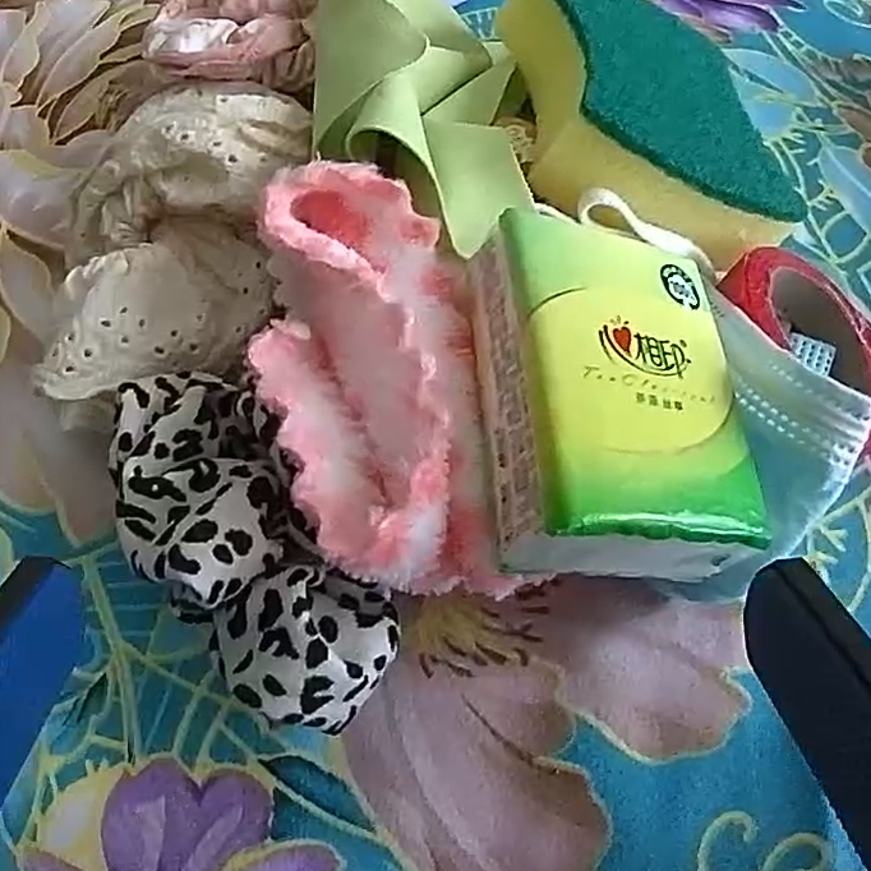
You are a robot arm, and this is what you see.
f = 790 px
> Which way, left or right, would the fuzzy pink sock at pixel (x=376, y=359) travel in the picture if someone kicked it straight away from the green tissue pack at pixel (x=614, y=397)?
left
> If this photo were flipped horizontally, left to right, would the fuzzy pink sock at pixel (x=376, y=359) be on the left or right side of the green tissue pack at pixel (x=614, y=397)?
right
> To put the yellow-green sponge at pixel (x=643, y=114) at the image centre by turning the camera, should the camera turn left or right?
right
